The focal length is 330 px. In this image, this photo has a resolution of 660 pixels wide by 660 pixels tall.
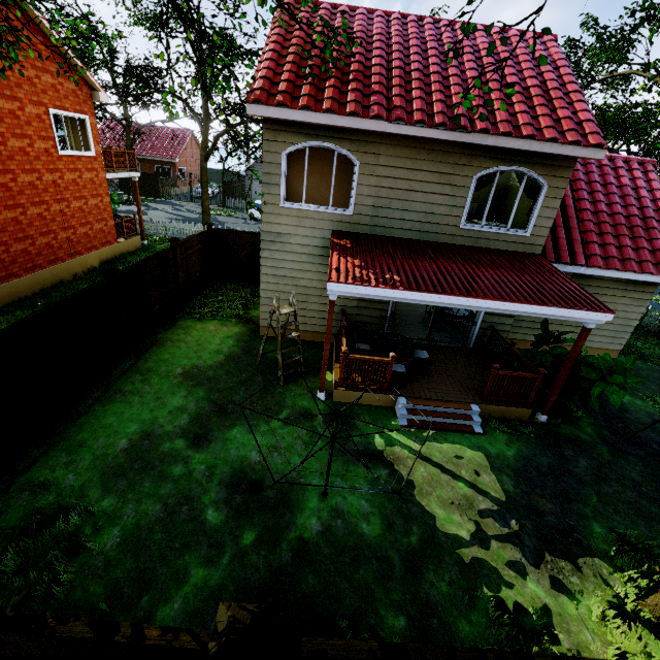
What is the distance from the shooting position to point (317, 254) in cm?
961

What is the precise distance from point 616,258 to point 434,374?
23.2ft

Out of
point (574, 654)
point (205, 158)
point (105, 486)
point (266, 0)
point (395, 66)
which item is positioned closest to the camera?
point (574, 654)

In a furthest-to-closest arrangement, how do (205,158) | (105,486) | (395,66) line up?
(205,158) > (395,66) > (105,486)

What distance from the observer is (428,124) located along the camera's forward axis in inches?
303

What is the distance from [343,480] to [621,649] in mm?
4277

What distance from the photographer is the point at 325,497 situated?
19.1ft

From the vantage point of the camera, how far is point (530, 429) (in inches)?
317

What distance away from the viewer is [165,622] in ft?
13.4

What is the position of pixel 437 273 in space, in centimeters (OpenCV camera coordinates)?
(247, -129, 757)

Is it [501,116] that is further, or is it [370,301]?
[370,301]

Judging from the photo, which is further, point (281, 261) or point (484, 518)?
point (281, 261)

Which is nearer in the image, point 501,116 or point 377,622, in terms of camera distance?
point 377,622

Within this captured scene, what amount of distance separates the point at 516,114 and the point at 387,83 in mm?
3295

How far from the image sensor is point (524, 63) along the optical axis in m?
9.20

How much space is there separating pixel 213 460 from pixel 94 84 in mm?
15449

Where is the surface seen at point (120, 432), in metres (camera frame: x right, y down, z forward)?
(-4.23, 2.07, 6.64)

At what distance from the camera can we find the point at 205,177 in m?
21.6

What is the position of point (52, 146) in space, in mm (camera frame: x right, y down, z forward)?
(-9758, -6427, 11586)

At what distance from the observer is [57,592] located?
13.9 ft

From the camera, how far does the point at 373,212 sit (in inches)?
357

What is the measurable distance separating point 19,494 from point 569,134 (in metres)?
13.2

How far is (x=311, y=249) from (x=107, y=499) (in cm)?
729
